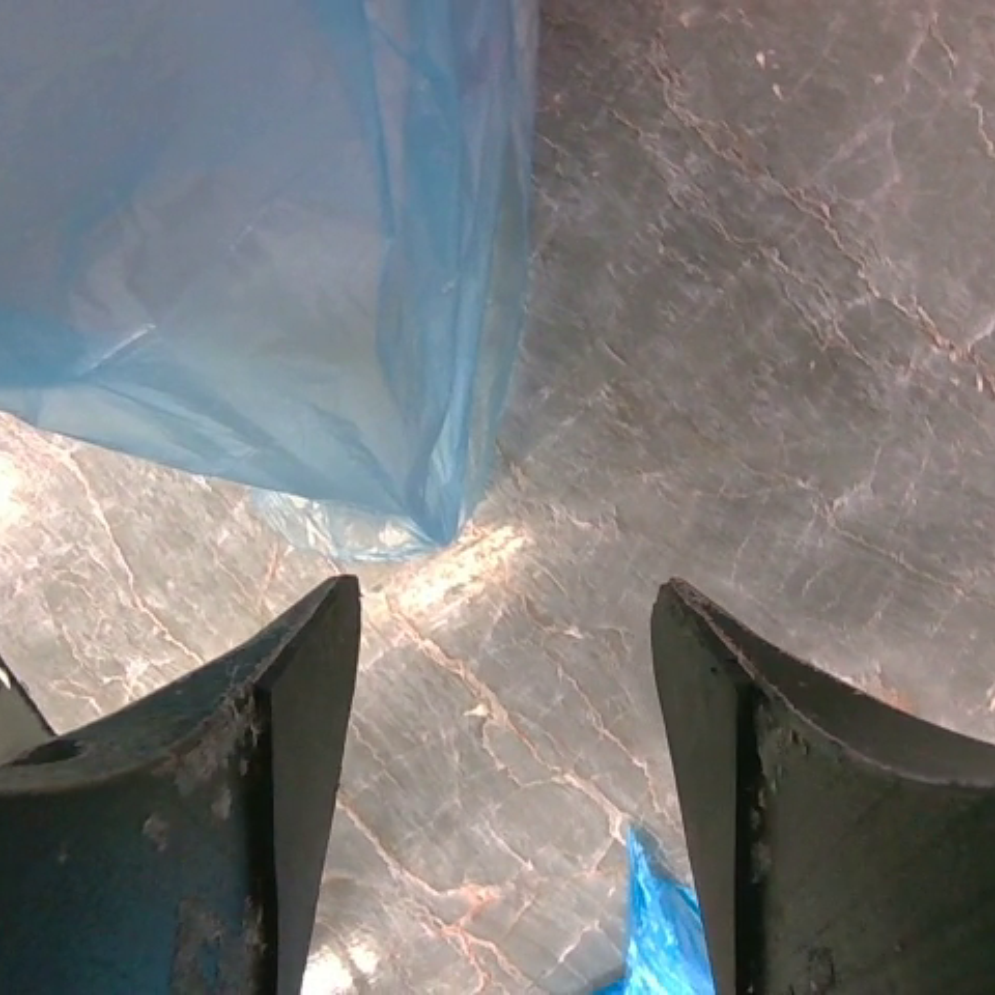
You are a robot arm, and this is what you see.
How far to the side of the end effector does the blue trash bag at pixel x=668, y=944 lie? Reply in plain English.
Roughly 5.5 cm right for the blue trash bag at pixel x=668, y=944.
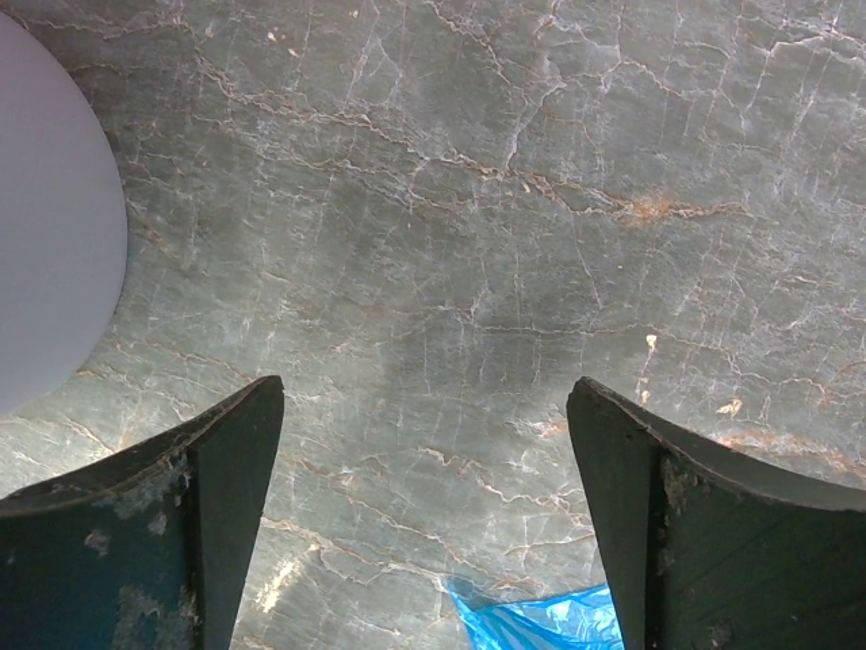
How far to the side of the end effector does the blue trash bag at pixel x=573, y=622 lie? Tell me briefly.
Roughly 7.2 cm right for the blue trash bag.
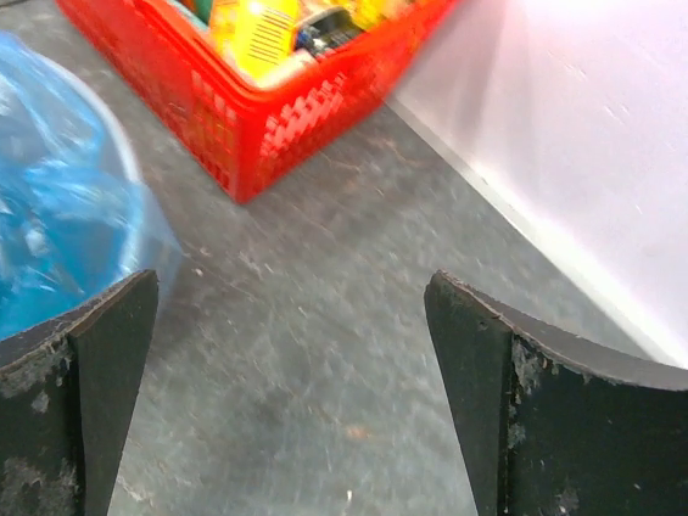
How far to the side of the end effector does the blue trash bag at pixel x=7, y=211 lie? Tell me briefly.
Roughly 19.6 cm left for the blue trash bag.
